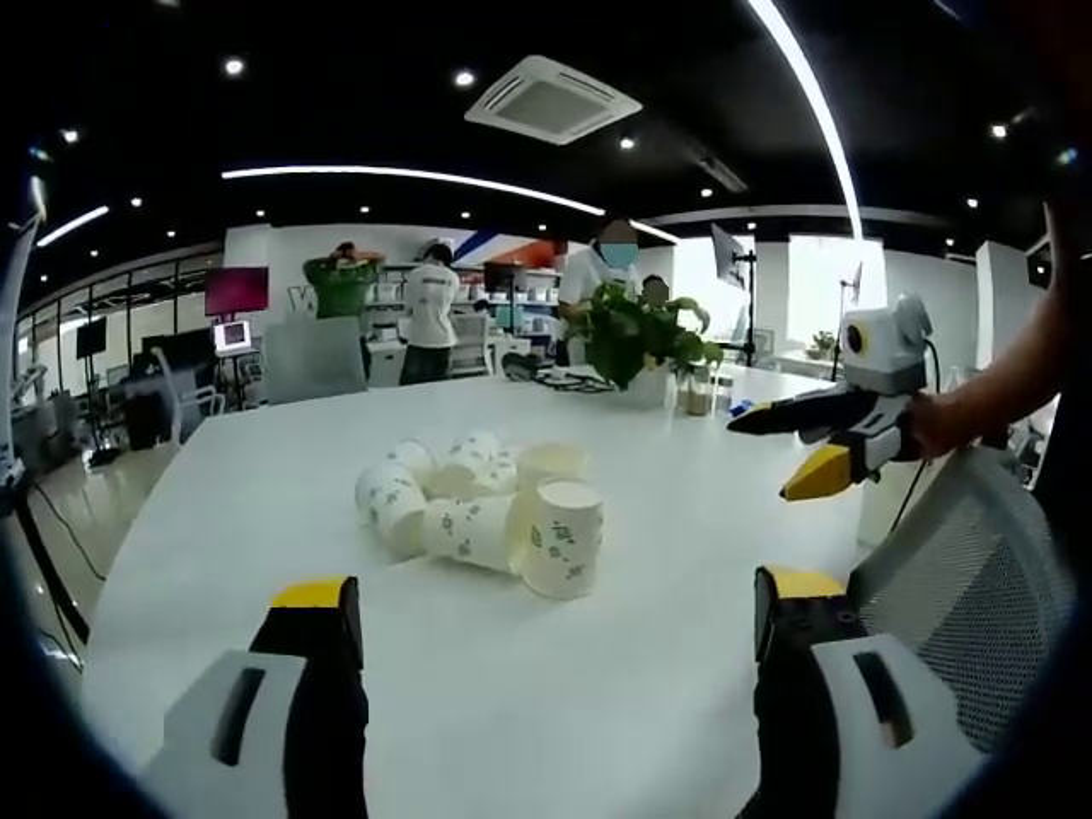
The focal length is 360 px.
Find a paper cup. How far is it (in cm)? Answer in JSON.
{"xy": [567, 529], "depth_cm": 25.5}
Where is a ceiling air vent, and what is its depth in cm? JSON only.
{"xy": [543, 101], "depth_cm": 184.9}
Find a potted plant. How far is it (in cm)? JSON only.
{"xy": [635, 340], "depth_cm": 80.8}
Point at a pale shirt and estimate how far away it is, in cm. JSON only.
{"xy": [430, 285], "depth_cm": 233.0}
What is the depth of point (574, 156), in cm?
348.2
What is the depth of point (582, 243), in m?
6.332
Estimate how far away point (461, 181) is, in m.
3.378
